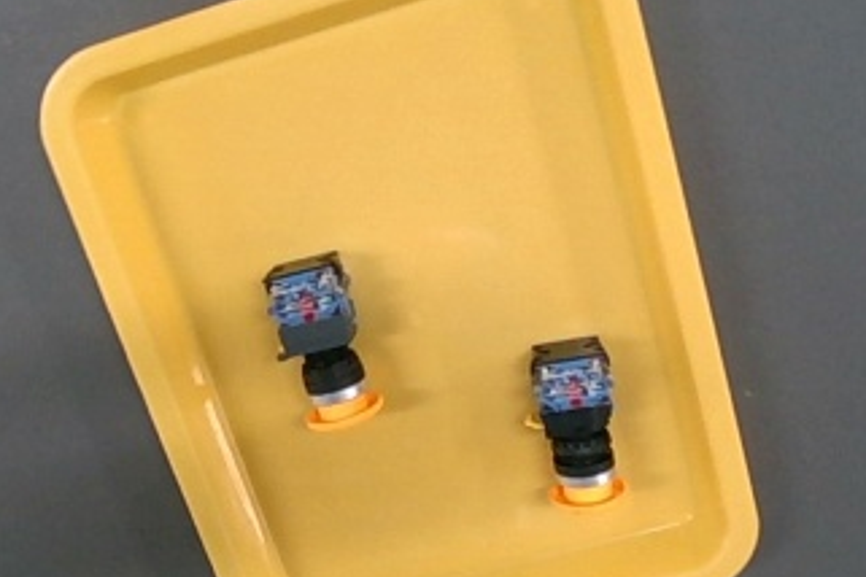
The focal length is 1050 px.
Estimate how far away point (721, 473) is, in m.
0.498
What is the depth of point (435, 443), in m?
0.529
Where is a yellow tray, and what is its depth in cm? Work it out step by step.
Pixel: (433, 109)
Edges: (143, 396), (689, 226)
Size in the image = sqrt((689 - 143)^2 + (396 - 226)^2) = 572 px
Real size: about 26.6 cm
Depth = focal length * real size / size in the image = 1050 * 26.6 / 572 = 48.8 cm
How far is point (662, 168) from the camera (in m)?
0.456
